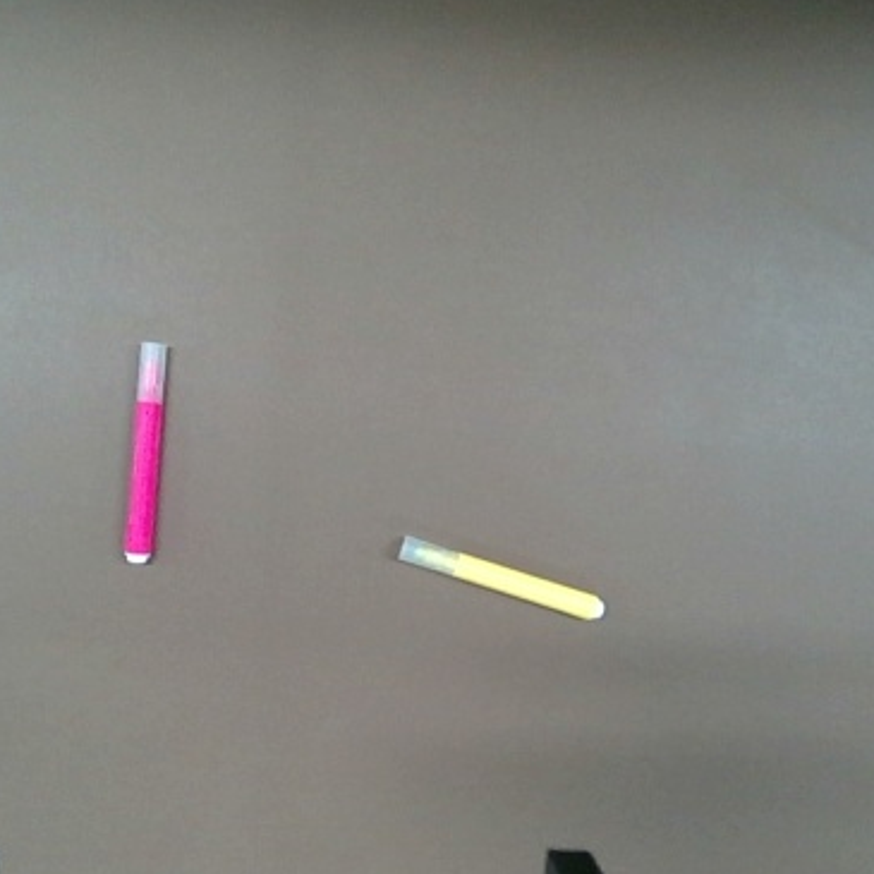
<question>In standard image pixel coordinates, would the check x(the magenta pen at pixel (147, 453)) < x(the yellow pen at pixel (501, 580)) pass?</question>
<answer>Yes.</answer>
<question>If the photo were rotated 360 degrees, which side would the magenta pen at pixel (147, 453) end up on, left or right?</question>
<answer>Left.</answer>
